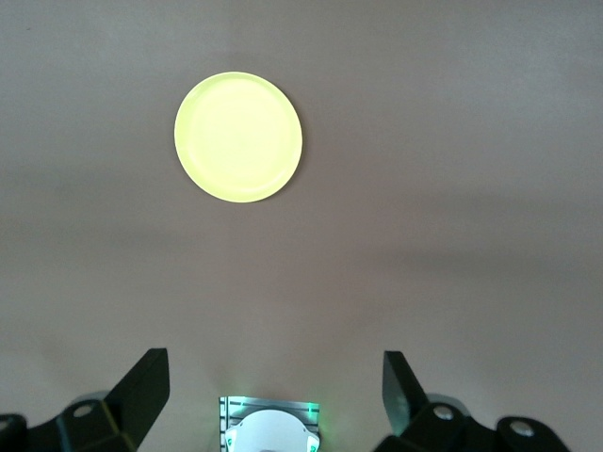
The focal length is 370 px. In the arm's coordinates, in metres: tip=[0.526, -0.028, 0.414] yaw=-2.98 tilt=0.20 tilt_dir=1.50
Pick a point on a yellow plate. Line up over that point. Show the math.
Yellow plate: pixel (237, 129)
Going straight down, the gripper lands at: (306, 182)
Offset right in the picture ~ -0.100 m
Offset up in the picture ~ 0.081 m
Picture right, in the arm's axes = (cos(yaw), sin(yaw)) = (cos(-2.98), sin(-2.98)) = (-0.987, -0.161)
Picture up, in the arm's axes = (-sin(yaw), cos(yaw)) = (0.161, -0.987)
Move = offset right * picture right + offset up * picture up = -0.100 * (-0.987, -0.161) + 0.081 * (0.161, -0.987) = (0.112, -0.064) m
Goal = tip + move = (0.526, -0.028) + (0.112, -0.064) = (0.638, -0.092) m
Distance to move = sqrt(0.112**2 + (-0.064)**2) = 0.129 m
Lined up before moving (within 0.02 m)? 0.129 >= 0.02, so no
